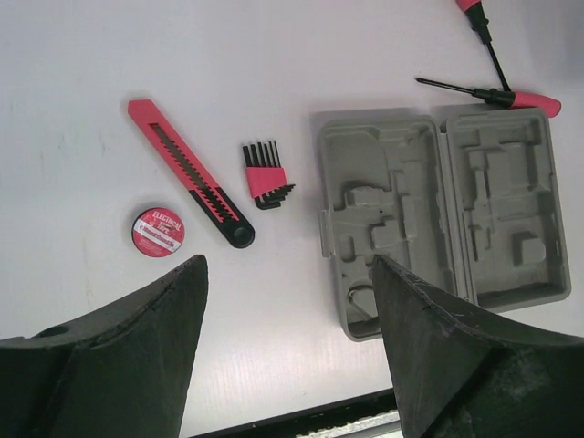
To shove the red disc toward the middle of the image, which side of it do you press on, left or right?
left
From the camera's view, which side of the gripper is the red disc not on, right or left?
right
